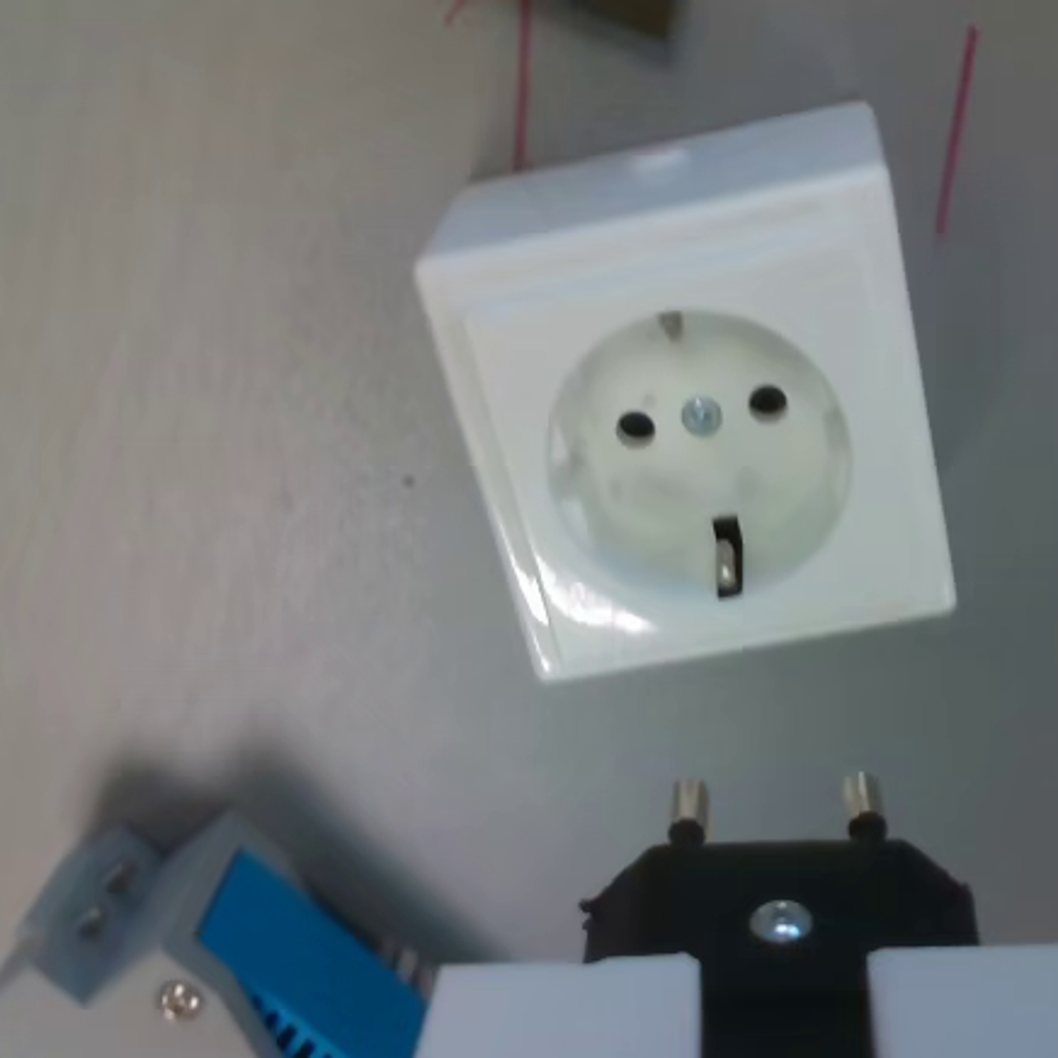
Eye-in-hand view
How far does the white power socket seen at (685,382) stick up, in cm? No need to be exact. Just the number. 5
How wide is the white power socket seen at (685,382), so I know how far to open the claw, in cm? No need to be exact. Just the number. 6
